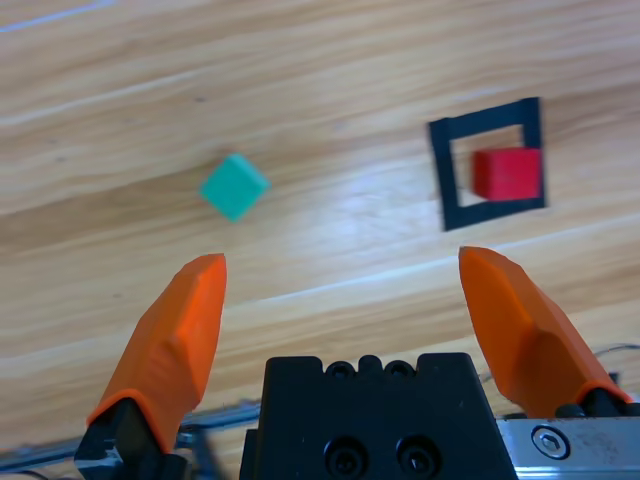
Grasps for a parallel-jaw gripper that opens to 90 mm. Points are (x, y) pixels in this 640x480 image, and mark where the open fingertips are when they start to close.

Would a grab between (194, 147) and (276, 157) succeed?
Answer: No

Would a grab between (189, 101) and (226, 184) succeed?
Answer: No

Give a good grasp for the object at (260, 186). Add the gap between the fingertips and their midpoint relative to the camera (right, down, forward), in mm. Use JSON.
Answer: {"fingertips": [[212, 159], [265, 208]], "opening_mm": 62, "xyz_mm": [-70, -52, 348]}

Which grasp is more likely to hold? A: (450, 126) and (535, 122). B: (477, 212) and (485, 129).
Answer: B

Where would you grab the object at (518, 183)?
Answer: [[464, 152], [521, 201]]

